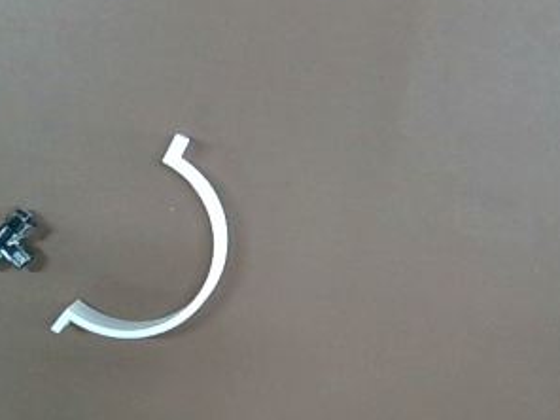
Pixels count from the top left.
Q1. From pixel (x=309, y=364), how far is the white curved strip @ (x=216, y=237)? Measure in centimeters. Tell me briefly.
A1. Best guess: 13.2 centimetres.

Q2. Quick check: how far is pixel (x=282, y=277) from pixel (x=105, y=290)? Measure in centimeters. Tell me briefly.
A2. About 15.0 centimetres apart.

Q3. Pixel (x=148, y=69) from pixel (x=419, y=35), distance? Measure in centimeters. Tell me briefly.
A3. Close to 22.2 centimetres.

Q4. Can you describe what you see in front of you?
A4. A white curved strip with short bent ends lies on a plain brownish surface. A small dark, shiny object sits near the left edge, and the rest of the surface is mostly empty.

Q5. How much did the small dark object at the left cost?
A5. I can't tell its price from the photo.

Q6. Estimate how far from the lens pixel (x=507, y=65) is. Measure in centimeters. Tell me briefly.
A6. 57.9 centimetres, roughly.

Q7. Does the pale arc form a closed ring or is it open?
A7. It's open, with a gap.

